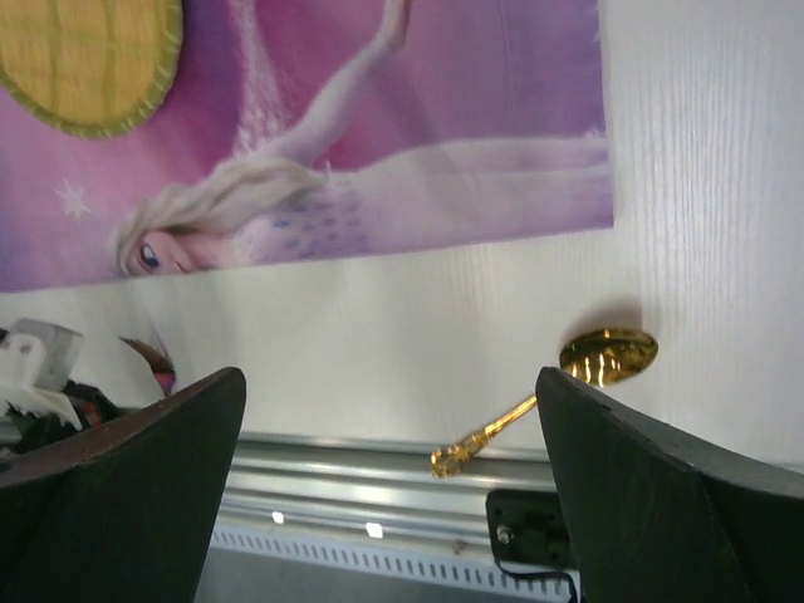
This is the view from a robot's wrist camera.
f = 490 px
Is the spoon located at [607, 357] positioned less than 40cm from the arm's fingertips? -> yep
